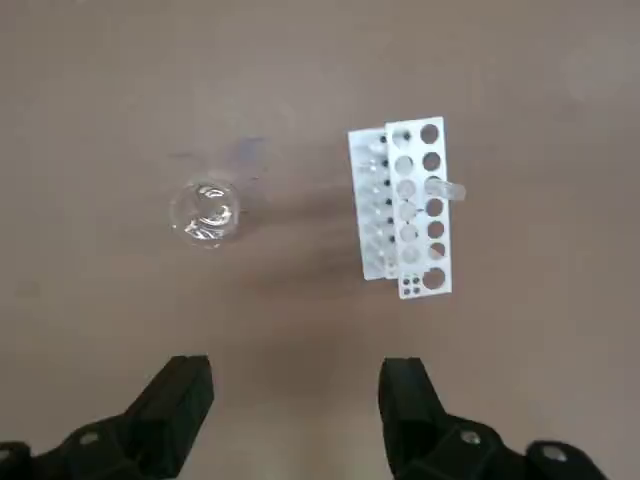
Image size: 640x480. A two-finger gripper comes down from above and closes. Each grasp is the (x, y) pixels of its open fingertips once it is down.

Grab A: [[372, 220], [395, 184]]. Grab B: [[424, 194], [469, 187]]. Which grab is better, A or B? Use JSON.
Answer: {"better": "B", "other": "finger_hits_object"}

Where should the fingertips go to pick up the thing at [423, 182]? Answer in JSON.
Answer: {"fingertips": [[428, 209], [456, 166]]}

